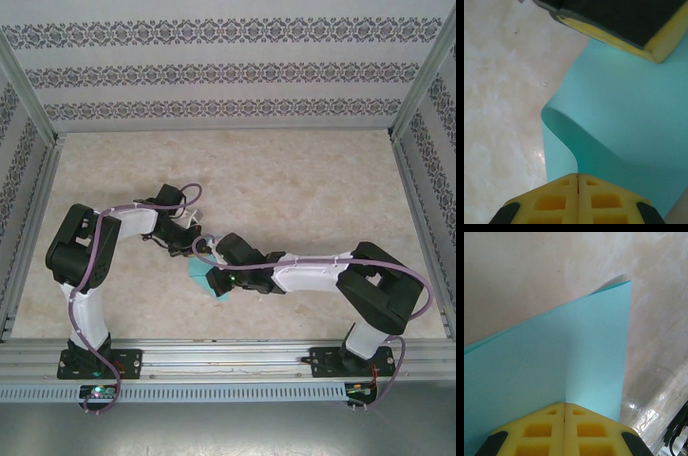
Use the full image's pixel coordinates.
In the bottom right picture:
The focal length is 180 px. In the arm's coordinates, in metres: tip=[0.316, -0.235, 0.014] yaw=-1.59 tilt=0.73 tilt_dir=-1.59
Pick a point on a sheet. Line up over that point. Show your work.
Sheet: pixel (556, 358)
Spot straight below the gripper: (562, 411)
Error right in the picture ≈ -0.004 m
Error up in the picture ≈ 0.033 m
Picture right, in the arm's axes = (cos(yaw), sin(yaw)) = (cos(-1.59), sin(-1.59)) = (-0.019, -1.000)
Picture up, in the arm's axes = (-sin(yaw), cos(yaw)) = (1.000, -0.019)
Move = error right * picture right + error up * picture up = -0.004 * (-0.019, -1.000) + 0.033 * (1.000, -0.019) = (0.033, 0.003) m
Target = tip + move = (0.316, -0.235) + (0.033, 0.003) = (0.349, -0.232) m
Distance to move = sqrt(0.033^2 + 0.003^2) = 0.033 m
Already lined up (within 0.02 m)? 0.033 >= 0.02, so no
